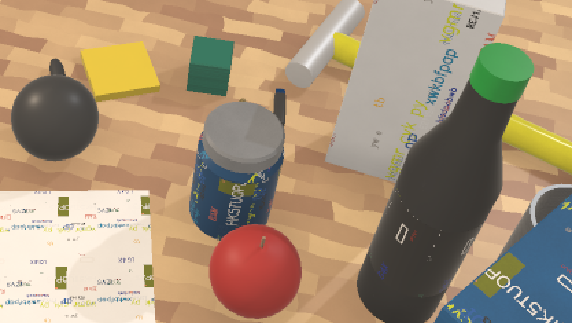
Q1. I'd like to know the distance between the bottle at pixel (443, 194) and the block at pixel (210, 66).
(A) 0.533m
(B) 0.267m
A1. (B) 0.267m

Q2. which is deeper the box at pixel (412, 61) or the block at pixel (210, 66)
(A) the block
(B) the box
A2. (A) the block

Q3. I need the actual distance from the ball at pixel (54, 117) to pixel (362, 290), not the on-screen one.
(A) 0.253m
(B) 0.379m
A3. (A) 0.253m

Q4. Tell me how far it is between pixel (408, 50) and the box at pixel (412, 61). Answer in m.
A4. 0.010m

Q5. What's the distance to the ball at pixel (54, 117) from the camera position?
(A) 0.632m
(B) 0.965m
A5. (A) 0.632m

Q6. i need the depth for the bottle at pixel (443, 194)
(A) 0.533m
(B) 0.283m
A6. (A) 0.533m

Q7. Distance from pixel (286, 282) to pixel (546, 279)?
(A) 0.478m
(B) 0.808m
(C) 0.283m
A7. (C) 0.283m

